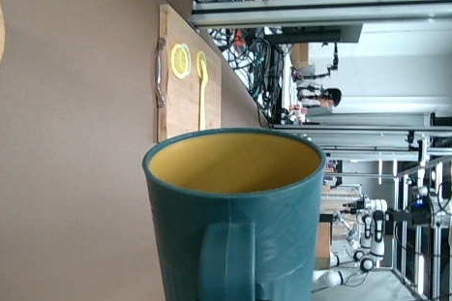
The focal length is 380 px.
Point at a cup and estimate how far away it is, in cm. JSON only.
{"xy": [219, 266], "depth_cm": 11.3}
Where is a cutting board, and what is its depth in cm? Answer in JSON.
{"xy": [178, 116], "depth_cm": 68.9}
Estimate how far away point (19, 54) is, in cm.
35.2
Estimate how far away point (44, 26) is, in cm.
38.1
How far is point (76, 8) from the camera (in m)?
0.429
